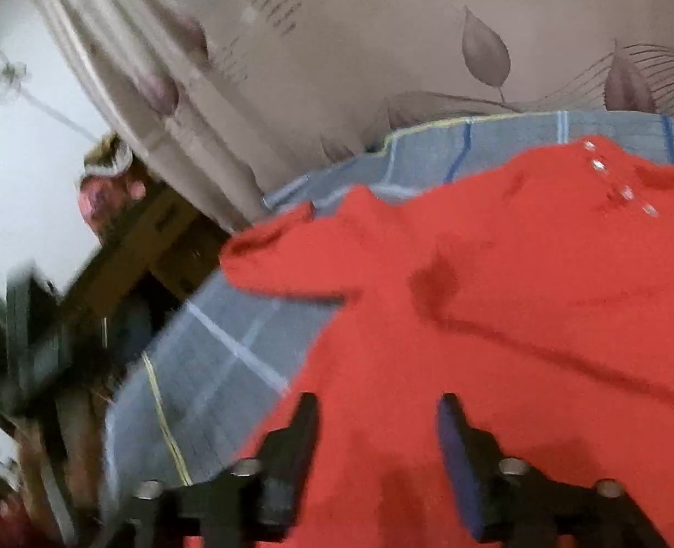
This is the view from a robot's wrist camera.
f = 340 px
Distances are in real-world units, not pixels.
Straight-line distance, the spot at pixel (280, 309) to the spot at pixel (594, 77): 348 mm.
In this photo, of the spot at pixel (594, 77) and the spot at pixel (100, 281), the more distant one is the spot at pixel (100, 281).
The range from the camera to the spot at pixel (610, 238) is 116 mm.
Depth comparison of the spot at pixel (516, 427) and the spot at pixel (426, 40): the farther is the spot at pixel (426, 40).
